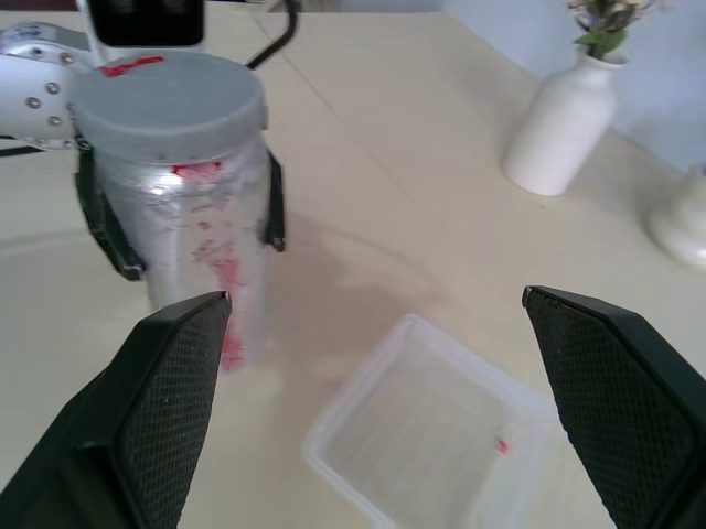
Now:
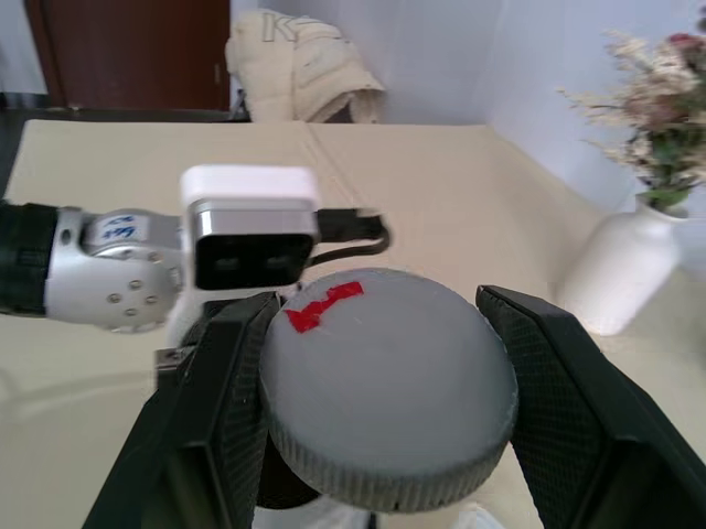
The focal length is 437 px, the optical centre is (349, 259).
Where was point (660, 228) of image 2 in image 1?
[598, 77]
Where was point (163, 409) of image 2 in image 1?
on the gripper
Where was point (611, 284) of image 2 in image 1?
[551, 142]
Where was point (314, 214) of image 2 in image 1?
out of view
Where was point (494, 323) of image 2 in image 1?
on the gripper
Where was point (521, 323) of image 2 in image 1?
on the gripper
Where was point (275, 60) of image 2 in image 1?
out of view
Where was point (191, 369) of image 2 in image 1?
on the gripper
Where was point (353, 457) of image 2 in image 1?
moved
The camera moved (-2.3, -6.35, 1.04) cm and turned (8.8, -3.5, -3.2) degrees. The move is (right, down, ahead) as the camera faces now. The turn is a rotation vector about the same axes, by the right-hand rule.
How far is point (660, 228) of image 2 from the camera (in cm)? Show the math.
Match in image 1: (598, 77)
Lens distortion: small
Without the rotation = (598, 77) rotated by (-8.8, 3.5, 3.2) degrees = (629, 161)
Shift in y = 161 - 228 = -67 px
Pixels from centre = 161 - 259 = -98 px
Depth = (focal length * move down - pixels from centre * move ahead) / shift = (437 * (-6.35) - (-98) * 1.04) / (-67) = (-2774.95 - (-101.92)) / (-67) = -2673.03 / (-67) = 39.9 cm
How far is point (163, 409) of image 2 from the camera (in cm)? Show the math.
Match in image 1: it moves with the camera, so can't triangulate
Depth: about 6.3 cm
